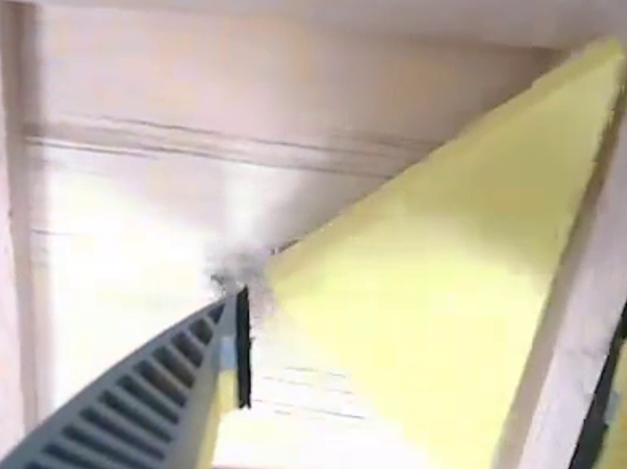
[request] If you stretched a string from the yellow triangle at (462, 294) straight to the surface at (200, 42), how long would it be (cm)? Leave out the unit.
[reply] 6.4
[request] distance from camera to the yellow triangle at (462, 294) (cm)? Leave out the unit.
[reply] 13.3
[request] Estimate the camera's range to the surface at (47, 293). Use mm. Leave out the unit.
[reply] 141
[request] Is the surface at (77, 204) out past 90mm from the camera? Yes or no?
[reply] yes
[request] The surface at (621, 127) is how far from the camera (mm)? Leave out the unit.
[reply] 123
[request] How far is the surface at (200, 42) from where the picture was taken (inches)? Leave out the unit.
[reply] 4.7
